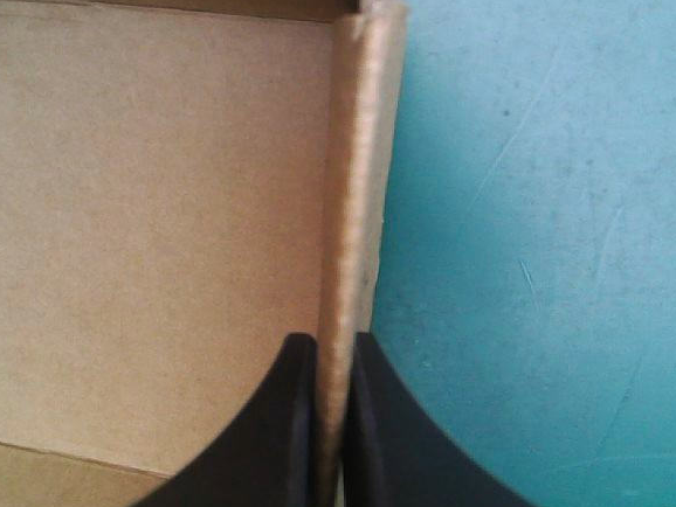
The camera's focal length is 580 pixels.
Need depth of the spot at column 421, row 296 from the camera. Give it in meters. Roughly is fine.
about 0.21 m
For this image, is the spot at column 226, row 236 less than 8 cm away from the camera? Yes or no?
no
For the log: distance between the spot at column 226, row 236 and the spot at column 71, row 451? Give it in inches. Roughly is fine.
about 4 in
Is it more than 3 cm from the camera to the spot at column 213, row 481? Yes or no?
yes
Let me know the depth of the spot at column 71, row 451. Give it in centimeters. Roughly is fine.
about 23 cm
